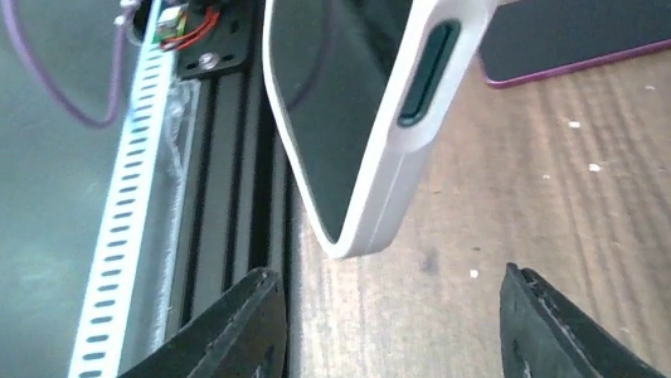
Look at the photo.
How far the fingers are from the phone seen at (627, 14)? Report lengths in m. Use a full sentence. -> Distance from the claw tips to the phone seen at (627, 14) is estimated at 0.326 m.
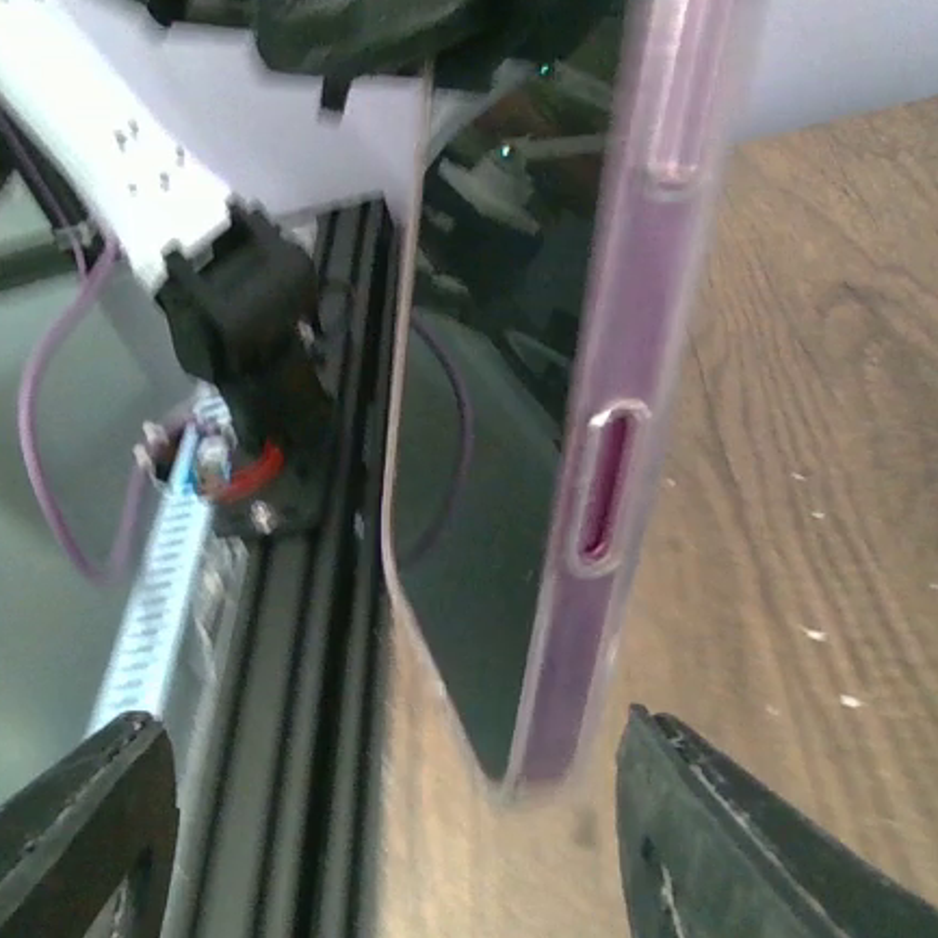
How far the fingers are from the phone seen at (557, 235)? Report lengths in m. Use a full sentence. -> Distance from the claw tips to the phone seen at (557, 235) is estimated at 0.062 m.
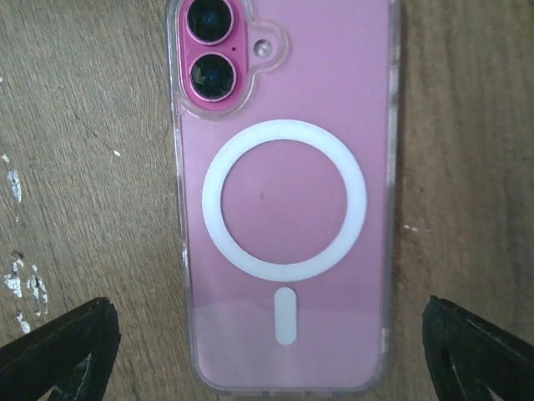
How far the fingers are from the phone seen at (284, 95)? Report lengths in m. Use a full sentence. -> Distance from the claw tips to the phone seen at (284, 95) is estimated at 0.074 m.
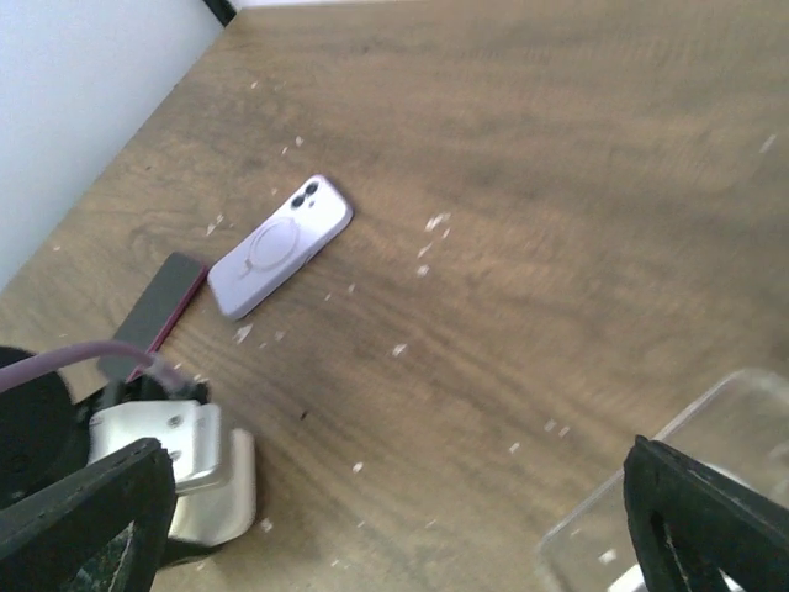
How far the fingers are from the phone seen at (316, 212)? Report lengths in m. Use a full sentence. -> Distance from the claw tips to the phone seen at (316, 212) is estimated at 0.376 m.
